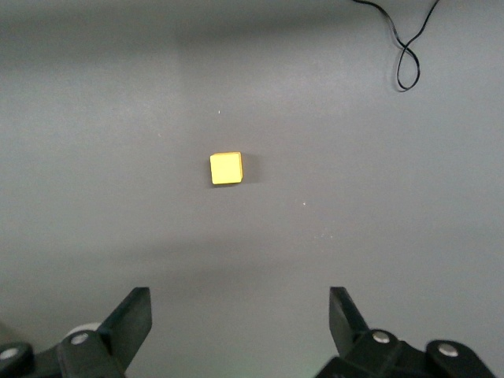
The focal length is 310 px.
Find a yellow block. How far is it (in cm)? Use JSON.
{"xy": [224, 163], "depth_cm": 53.9}
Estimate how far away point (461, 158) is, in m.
0.568
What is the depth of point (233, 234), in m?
0.603
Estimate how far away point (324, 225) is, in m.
0.596
